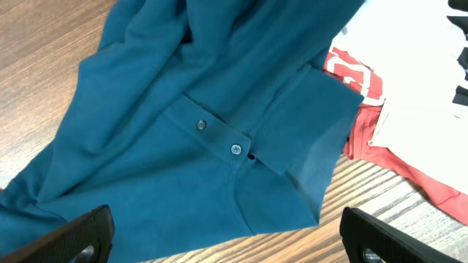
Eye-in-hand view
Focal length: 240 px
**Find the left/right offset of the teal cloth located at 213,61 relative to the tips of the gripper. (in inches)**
0.9 in left.

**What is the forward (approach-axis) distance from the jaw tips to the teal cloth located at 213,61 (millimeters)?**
Approx. 204 mm.

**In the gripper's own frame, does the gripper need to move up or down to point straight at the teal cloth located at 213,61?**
Up.

